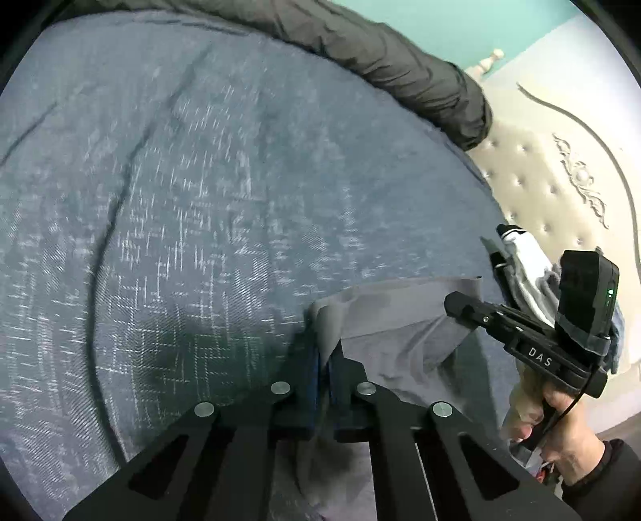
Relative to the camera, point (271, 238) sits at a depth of 7 inches.
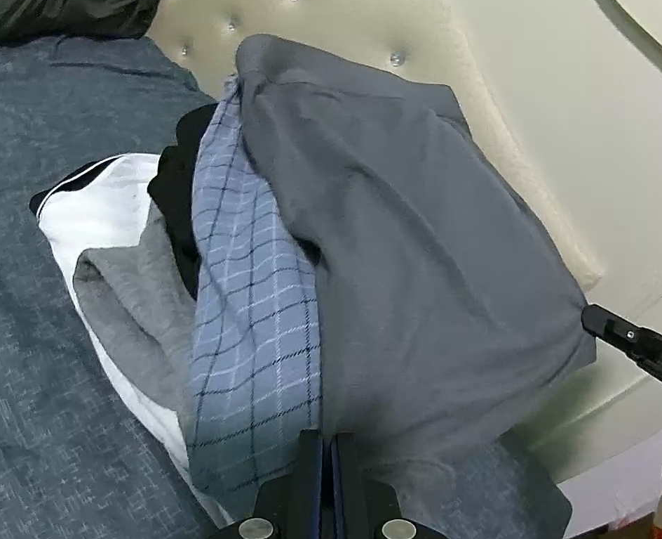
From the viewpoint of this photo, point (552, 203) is 17 inches away.
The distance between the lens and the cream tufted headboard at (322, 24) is 21 inches.
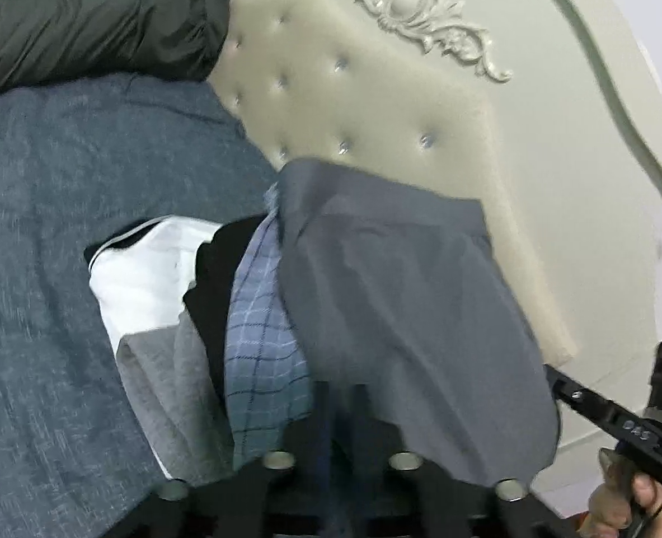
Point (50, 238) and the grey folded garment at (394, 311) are 17 inches apart.
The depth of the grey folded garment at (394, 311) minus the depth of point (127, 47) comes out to -14 inches.
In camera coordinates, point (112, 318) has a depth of 10 inches.
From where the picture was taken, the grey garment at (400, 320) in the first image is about 7 inches away.
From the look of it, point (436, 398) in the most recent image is 5 inches from the camera.
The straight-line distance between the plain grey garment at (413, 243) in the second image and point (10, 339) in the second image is 14 inches.
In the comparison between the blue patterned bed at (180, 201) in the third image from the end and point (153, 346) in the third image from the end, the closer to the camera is point (153, 346) in the third image from the end.
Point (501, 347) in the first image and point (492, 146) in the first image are 32 inches apart.
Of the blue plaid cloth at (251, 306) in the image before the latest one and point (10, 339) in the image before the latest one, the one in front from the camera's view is the blue plaid cloth at (251, 306) in the image before the latest one.
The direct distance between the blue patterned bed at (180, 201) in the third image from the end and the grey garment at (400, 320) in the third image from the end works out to 7 inches.
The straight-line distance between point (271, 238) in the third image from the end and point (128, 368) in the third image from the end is 5 inches.
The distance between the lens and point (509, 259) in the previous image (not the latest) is 8 inches.
